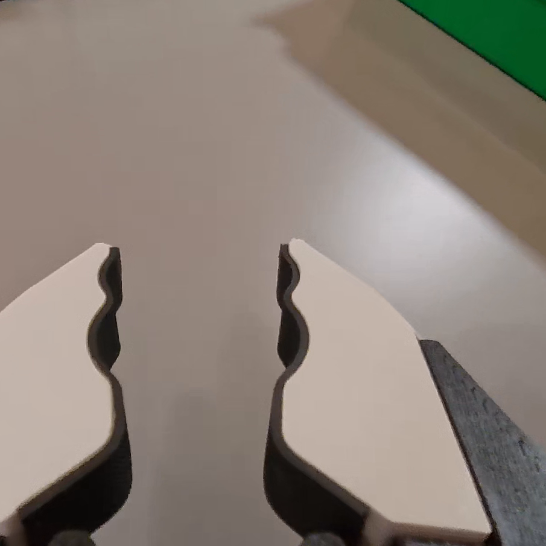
camera range to the flat grey table at 2,116:
24.8 cm
distance from camera to the point at 326,360:
9.0 cm
the point at 213,444 or the point at 444,111 farther away:
the point at 444,111
the point at 329,393/the point at 287,213 farther from lens:
the point at 287,213
